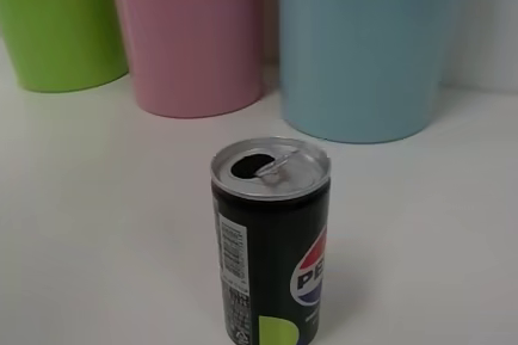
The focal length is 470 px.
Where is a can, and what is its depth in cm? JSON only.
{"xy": [270, 211], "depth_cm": 18.7}
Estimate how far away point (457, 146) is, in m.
0.413
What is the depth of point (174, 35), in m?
0.442
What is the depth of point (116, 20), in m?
0.560
